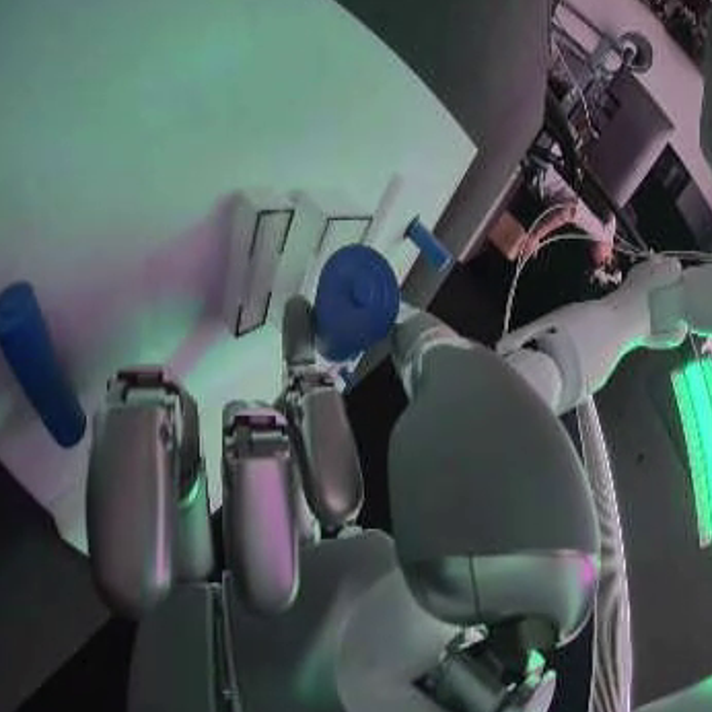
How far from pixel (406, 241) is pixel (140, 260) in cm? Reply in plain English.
Pixel (140, 260) and pixel (406, 241) are 22.4 centimetres apart.
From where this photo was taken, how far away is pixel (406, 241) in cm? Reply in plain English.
The distance between the lens and pixel (406, 241) is 25.5 centimetres.
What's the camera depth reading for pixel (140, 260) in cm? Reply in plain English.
The photo places pixel (140, 260) at a depth of 7.5 centimetres.
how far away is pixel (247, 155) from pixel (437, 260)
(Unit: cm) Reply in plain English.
A string stretched from pixel (437, 260) to pixel (247, 155) would measure 17.8 centimetres.
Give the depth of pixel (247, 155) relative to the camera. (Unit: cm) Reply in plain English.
The range from the camera to pixel (247, 155) is 8.6 centimetres.
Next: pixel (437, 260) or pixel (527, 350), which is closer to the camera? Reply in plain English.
When pixel (437, 260) and pixel (527, 350) are compared by distance to the camera, the closer is pixel (437, 260).
